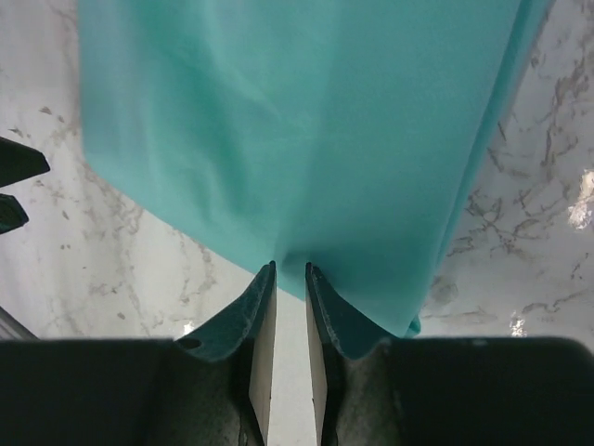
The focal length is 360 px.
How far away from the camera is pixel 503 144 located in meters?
0.129

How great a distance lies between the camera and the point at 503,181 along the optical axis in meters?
0.133

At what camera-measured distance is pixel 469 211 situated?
14.2 cm

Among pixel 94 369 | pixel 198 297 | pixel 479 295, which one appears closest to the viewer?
pixel 94 369

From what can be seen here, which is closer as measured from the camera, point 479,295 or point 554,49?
point 554,49

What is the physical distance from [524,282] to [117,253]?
28.4 cm

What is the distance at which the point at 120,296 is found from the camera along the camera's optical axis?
12.46 inches

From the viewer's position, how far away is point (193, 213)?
0.192 metres

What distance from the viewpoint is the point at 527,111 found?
0.123 m

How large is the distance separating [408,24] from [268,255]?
109 mm

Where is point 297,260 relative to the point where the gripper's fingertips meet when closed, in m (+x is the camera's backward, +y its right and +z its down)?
(-0.013, 0.003, -0.004)

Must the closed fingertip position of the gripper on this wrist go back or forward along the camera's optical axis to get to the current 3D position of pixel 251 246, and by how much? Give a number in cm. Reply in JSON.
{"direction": "forward", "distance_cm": 2.9}

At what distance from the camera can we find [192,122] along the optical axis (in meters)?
0.178

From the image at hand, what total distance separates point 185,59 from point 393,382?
184 mm

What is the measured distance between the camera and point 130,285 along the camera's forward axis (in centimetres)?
30.1

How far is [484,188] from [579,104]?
0.038 m

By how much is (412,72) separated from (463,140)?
30 millimetres

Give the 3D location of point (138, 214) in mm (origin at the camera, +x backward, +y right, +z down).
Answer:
(-264, -114, -7)

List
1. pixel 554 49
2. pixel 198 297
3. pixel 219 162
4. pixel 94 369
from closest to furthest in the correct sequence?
pixel 94 369, pixel 554 49, pixel 219 162, pixel 198 297

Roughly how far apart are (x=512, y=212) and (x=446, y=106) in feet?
0.155

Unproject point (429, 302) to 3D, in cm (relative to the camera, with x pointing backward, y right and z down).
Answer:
(-16.3, 6.0, 3.5)

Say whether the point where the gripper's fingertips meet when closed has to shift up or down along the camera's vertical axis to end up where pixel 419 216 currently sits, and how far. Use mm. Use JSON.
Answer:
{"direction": "up", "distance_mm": 24}

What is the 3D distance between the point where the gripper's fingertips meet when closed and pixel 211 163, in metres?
0.068

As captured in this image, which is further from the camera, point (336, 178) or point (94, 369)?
point (336, 178)

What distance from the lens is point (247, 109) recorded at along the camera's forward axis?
162mm

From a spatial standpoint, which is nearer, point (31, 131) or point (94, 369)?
point (94, 369)

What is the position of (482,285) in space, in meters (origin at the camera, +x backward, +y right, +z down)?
(-0.148, 0.077, 0.025)
